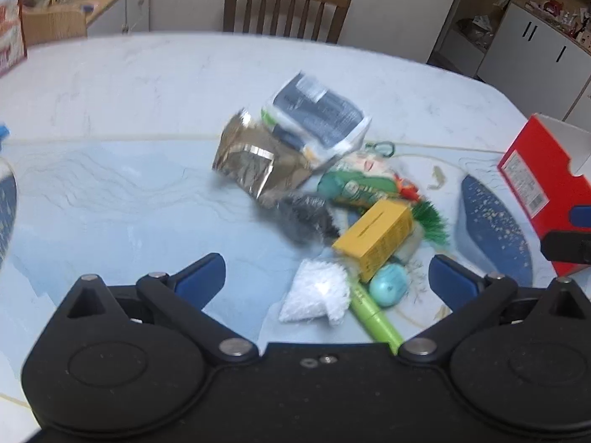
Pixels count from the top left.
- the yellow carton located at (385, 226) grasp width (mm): 41
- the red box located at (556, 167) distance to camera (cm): 34
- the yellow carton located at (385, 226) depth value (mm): 253
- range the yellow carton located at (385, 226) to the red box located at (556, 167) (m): 0.27
